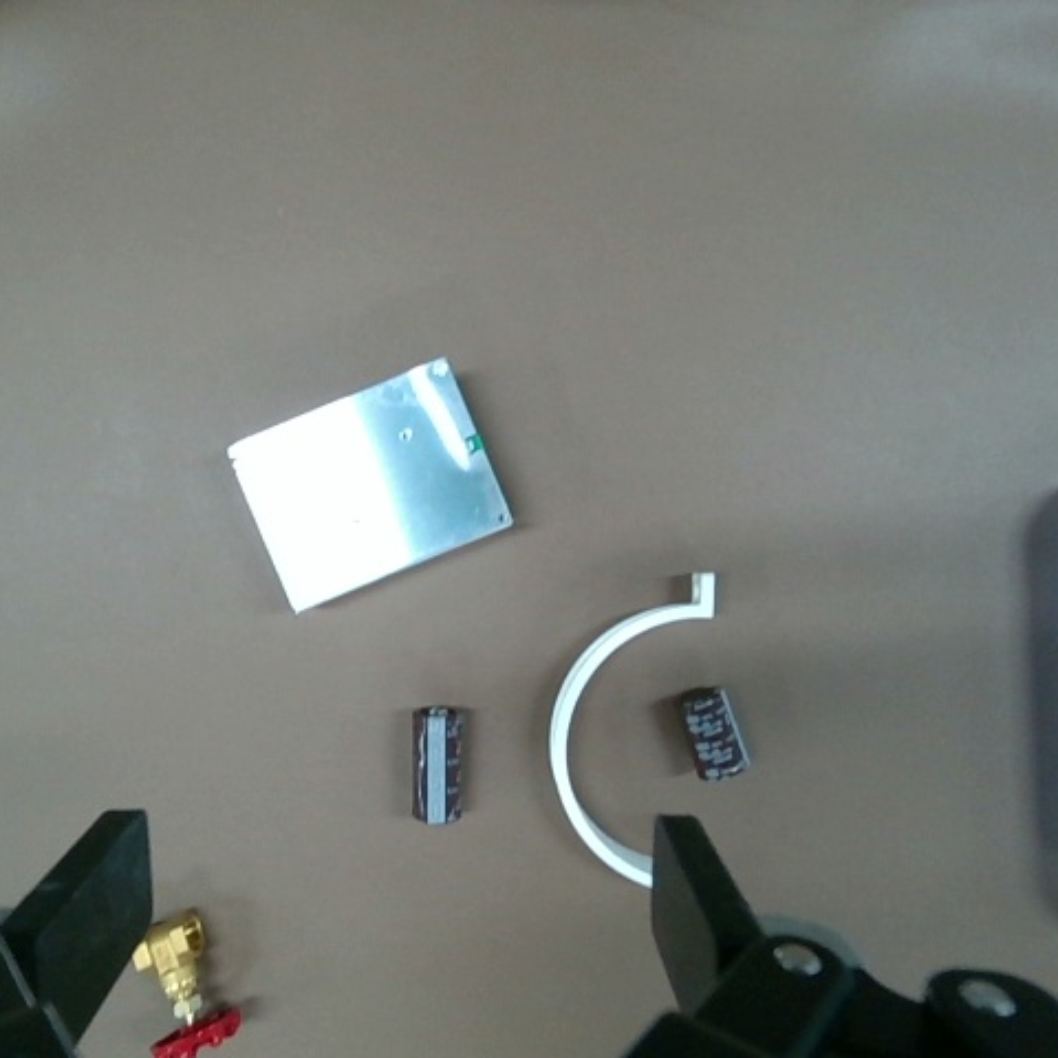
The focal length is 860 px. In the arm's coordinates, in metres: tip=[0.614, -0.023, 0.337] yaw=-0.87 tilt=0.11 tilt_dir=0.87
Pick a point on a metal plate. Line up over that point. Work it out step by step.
Metal plate: at (375, 483)
Going straight down, the gripper lands at: (449, 652)
Gap right in the image ≈ -0.037 m
Gap up in the image ≈ 0.098 m
Image right, in the arm's axes = (cos(yaw), sin(yaw)) = (cos(-0.87), sin(-0.87)) = (0.645, -0.764)
Image up, in the arm's axes = (-sin(yaw), cos(yaw)) = (0.764, 0.645)
Move = gap right · image right + gap up · image up = -0.037 · (0.645, -0.764) + 0.098 · (0.764, 0.645) = (0.051, 0.091) m
Goal = tip + move = (0.614, -0.023) + (0.051, 0.091) = (0.665, 0.068) m
Distance to move = √(0.051² + 0.091²) = 0.104 m
Lined up before moving (within 0.02 m)? 0.104 ≥ 0.02, so no
